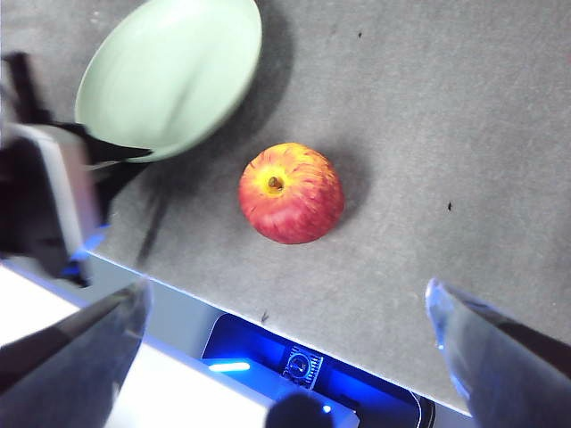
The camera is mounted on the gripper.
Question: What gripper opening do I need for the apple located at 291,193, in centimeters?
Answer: The apple located at 291,193: about 6.9 centimetres.

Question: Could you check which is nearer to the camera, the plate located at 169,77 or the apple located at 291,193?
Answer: That would be the apple.

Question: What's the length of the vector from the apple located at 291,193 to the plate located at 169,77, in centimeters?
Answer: I get 22.8 centimetres.

